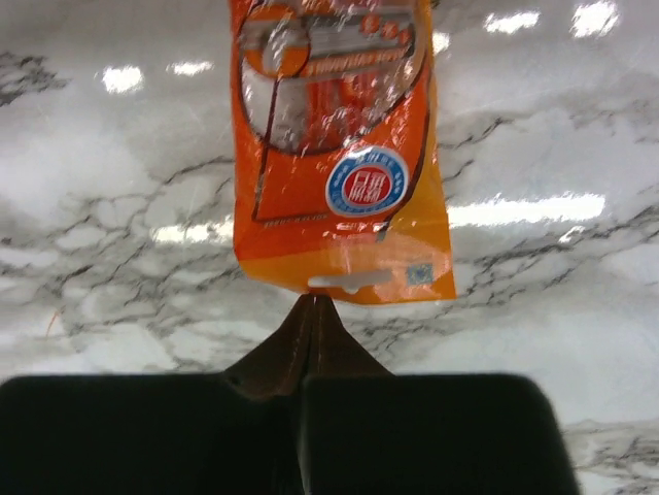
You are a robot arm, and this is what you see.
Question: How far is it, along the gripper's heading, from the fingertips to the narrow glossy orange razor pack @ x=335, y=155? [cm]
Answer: Around 1.0 centimeters

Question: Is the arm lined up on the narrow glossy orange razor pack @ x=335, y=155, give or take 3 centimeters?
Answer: No

